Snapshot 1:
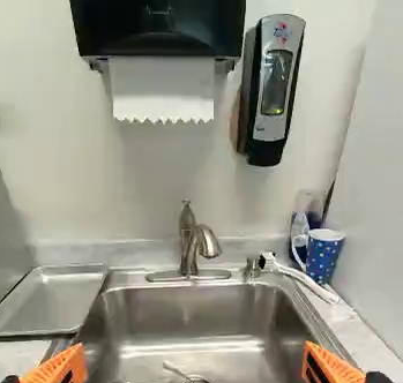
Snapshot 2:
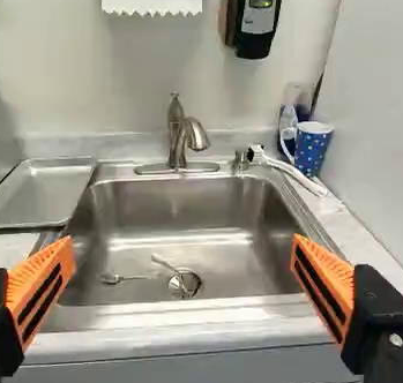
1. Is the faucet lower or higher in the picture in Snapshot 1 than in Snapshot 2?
lower
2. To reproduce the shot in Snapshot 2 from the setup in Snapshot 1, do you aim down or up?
down
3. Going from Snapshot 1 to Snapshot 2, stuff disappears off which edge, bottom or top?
top
